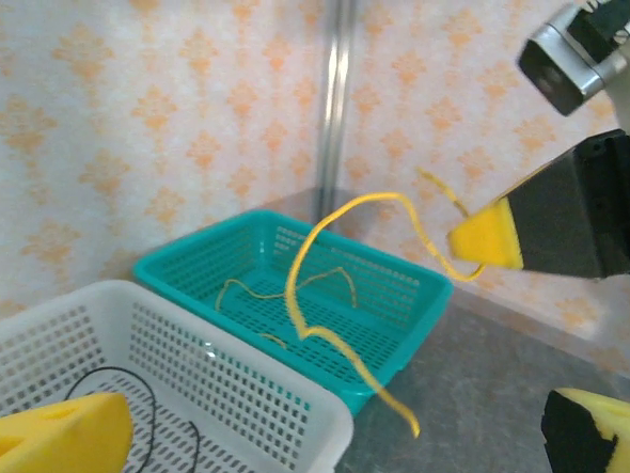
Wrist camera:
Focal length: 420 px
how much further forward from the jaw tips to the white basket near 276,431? 21.8 cm.
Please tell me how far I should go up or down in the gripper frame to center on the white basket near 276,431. 25.4 cm down.
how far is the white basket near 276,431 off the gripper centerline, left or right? 5.5 cm left.
